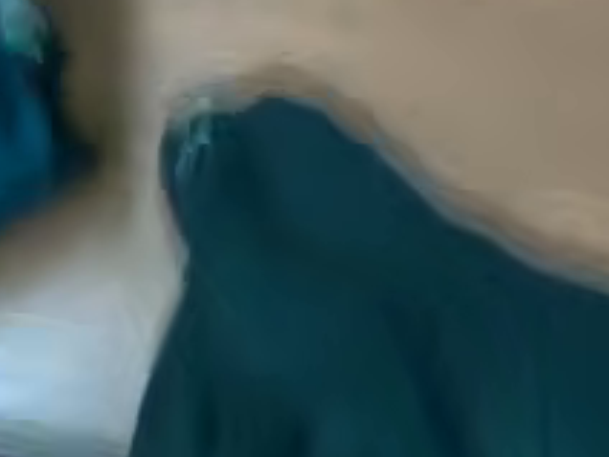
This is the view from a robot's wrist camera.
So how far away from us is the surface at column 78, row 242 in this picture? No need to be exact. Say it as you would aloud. Two hundred eighty-two millimetres.
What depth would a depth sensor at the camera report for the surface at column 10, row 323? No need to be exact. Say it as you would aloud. Two hundred seventy-four millimetres.
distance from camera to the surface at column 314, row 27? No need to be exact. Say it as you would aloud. Three hundred eight millimetres.
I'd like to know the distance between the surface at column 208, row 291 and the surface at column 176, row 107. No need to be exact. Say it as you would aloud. Sixty-two millimetres.
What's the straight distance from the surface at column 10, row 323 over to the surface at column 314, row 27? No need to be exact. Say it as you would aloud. One hundred thirty-two millimetres.
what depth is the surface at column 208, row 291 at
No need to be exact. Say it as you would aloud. Two hundred seventy-five millimetres.
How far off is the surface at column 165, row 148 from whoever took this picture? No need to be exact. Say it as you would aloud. Two hundred ninety-two millimetres.
